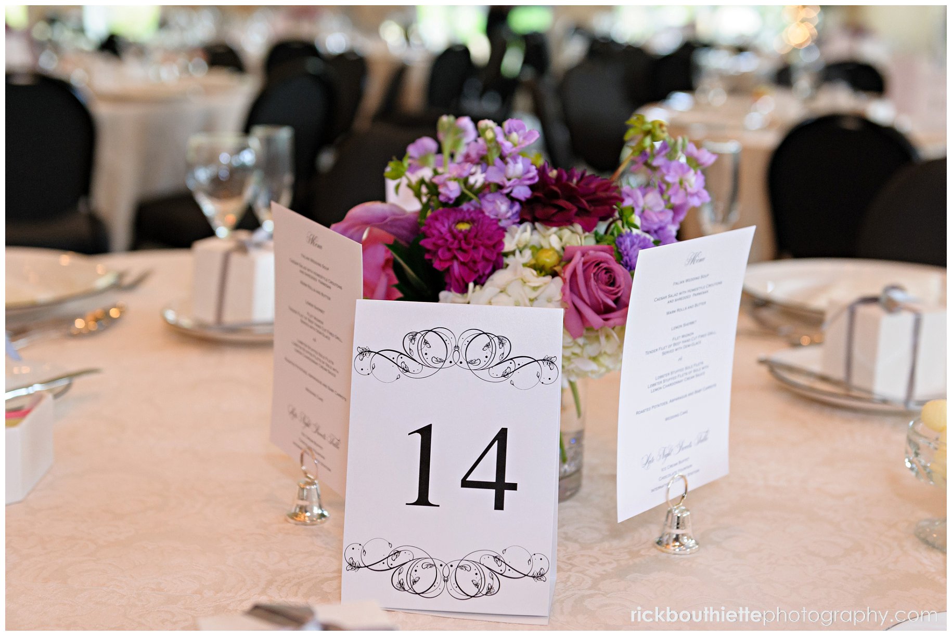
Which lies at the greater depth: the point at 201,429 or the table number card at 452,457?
the point at 201,429
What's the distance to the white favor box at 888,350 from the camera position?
119.7 centimeters
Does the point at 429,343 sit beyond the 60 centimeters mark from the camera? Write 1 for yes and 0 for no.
1
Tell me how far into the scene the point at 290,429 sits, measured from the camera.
104.2 centimeters
